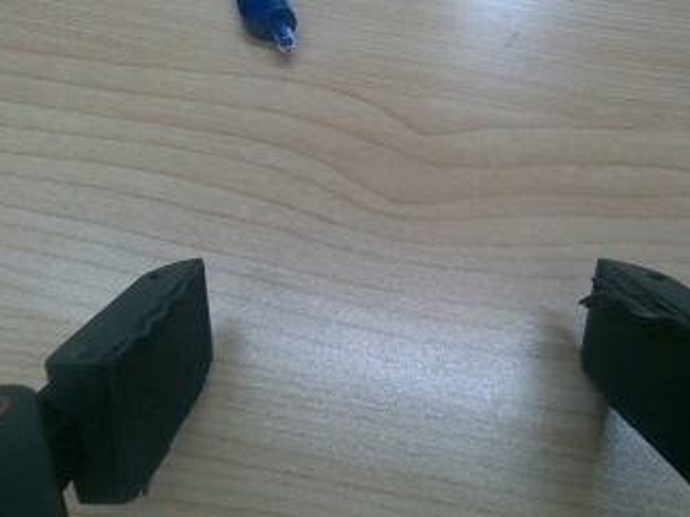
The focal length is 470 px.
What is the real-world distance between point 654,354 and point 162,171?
12.0 centimetres

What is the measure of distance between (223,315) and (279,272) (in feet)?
0.054

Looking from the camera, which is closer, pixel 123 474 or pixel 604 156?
pixel 123 474

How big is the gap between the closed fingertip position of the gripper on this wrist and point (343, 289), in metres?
0.012

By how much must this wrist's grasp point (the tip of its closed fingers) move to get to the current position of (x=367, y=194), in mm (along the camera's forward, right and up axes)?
(12, -6, 23)

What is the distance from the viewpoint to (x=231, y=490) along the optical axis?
0.094 meters

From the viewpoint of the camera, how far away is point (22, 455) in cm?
5.2

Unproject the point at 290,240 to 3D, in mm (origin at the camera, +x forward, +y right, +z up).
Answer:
(119, -14, 5)

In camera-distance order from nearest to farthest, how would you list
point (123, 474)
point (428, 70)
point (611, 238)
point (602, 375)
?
point (123, 474) < point (602, 375) < point (611, 238) < point (428, 70)

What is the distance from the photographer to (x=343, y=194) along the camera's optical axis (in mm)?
124

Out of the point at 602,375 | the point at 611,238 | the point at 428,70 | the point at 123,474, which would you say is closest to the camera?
the point at 123,474

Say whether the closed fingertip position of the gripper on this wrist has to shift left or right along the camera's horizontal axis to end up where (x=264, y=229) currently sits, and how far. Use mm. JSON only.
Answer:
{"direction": "left", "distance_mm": 32}

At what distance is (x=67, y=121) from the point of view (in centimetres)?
13.8

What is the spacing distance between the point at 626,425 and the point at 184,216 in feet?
0.374

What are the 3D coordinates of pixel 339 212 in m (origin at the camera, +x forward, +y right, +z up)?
(0.122, -0.001, 0.012)

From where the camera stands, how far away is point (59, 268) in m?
0.117

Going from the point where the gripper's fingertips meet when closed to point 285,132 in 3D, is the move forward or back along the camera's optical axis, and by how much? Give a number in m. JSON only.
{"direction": "forward", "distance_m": 0.022}

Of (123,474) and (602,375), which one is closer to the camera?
(123,474)

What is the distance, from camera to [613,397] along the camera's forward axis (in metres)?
0.088

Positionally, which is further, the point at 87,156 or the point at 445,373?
the point at 87,156

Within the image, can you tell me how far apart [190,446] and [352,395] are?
0.035 meters

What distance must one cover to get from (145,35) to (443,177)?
110mm

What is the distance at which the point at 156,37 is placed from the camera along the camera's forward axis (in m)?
0.155

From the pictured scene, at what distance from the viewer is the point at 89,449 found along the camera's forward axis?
0.062 meters

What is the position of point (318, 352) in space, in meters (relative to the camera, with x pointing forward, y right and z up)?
(0.106, -0.006, -0.021)

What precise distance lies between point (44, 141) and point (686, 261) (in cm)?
17.5

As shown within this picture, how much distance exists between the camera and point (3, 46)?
0.155 m
